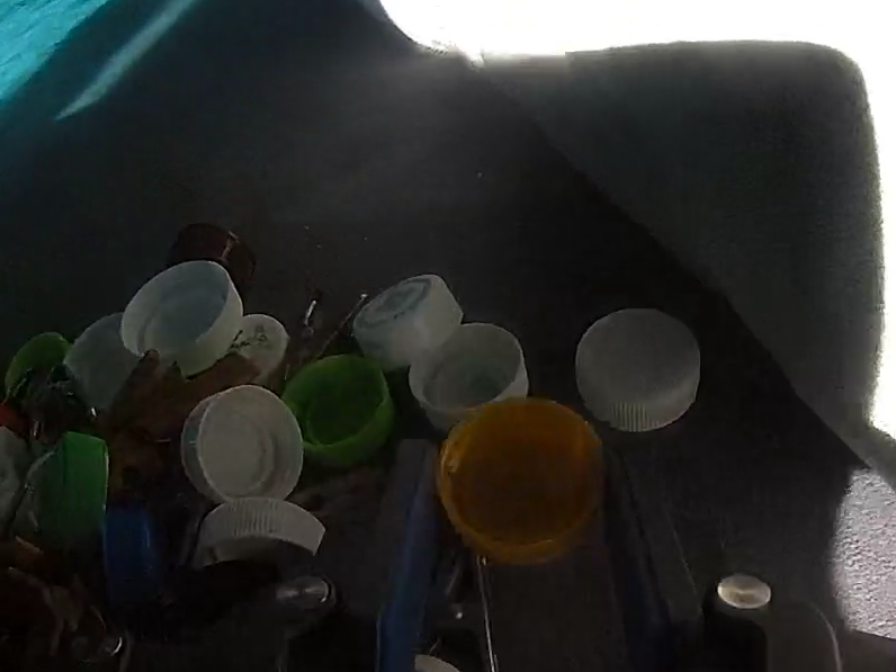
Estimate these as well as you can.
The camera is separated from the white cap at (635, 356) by 18 cm.
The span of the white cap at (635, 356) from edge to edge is 3 cm.
